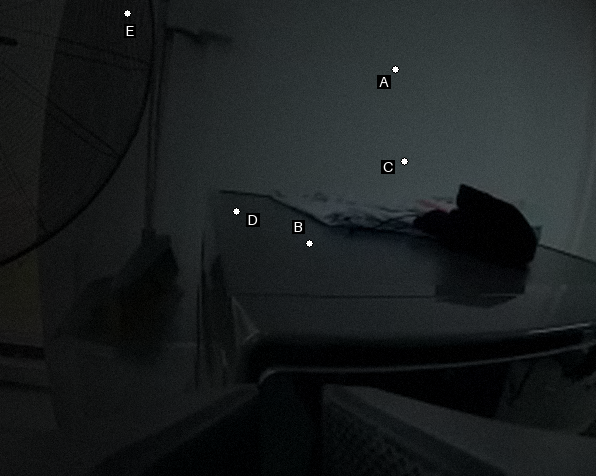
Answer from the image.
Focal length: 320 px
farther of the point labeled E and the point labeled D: point labeled E
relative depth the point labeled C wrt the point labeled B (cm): 74
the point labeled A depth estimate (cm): 93
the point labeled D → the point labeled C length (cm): 79
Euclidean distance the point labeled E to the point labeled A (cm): 78
